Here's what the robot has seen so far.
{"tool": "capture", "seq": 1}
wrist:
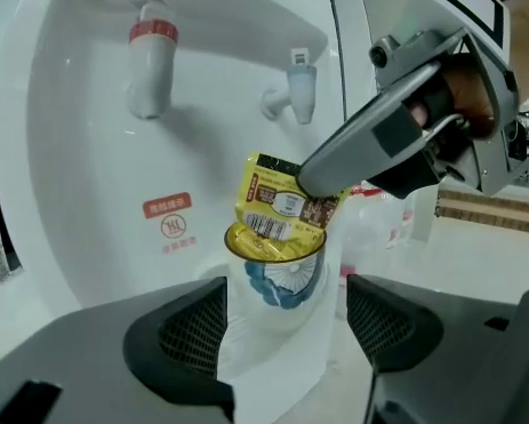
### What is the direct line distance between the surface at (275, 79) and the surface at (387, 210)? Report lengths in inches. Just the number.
28.7

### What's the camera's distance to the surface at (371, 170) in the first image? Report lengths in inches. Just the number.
3.7

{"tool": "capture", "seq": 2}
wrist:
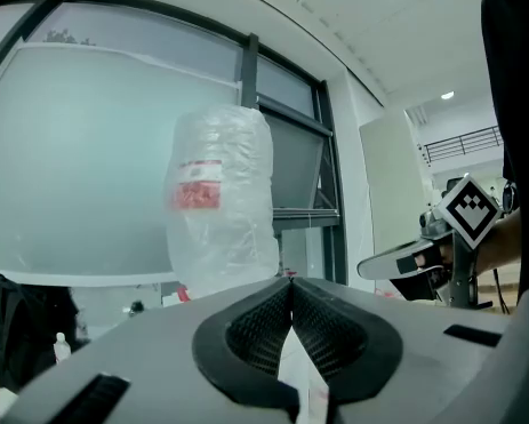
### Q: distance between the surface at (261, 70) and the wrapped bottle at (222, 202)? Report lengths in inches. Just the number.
66.1

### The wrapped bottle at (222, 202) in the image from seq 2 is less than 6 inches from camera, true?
No.

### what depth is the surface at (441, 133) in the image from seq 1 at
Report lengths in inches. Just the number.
3.3

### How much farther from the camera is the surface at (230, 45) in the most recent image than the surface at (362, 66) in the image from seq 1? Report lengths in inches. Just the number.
10.4

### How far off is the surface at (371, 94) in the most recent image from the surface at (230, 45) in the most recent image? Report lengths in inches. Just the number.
83.1

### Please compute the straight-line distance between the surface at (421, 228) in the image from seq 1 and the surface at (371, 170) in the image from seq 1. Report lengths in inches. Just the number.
45.8

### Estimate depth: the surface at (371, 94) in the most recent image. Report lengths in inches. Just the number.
75.8

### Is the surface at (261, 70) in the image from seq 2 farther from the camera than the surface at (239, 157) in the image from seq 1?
Yes.

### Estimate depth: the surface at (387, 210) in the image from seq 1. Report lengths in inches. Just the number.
25.2

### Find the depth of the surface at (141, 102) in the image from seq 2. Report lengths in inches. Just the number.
31.5

